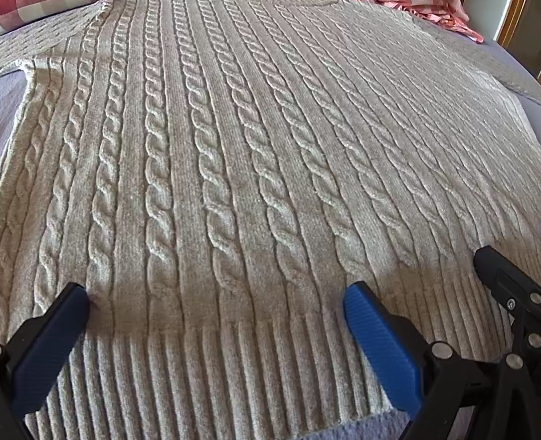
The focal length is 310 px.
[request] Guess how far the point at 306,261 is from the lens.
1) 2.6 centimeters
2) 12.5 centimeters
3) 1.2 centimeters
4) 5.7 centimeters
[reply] 2
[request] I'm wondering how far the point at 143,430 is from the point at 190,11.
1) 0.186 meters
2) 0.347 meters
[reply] 2
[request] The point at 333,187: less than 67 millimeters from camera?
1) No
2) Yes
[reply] 1
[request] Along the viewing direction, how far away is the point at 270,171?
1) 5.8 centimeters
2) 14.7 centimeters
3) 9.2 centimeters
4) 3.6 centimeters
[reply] 2
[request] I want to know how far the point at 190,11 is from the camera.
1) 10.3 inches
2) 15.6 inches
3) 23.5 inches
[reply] 1
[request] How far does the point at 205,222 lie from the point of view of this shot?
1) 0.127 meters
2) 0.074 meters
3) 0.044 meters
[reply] 1
